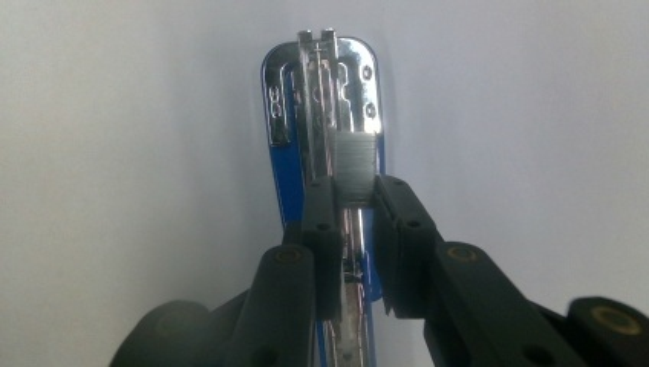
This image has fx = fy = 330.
the staple strip near x=355, y=170 depth from viewpoint (centimeters): 9.7
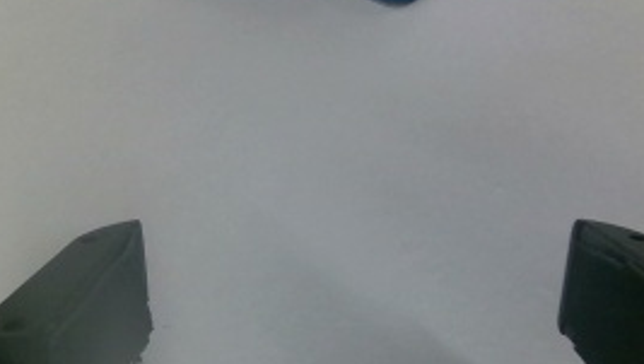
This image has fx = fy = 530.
the surface at x=186, y=336 depth from viewpoint (centimeters): 14.5
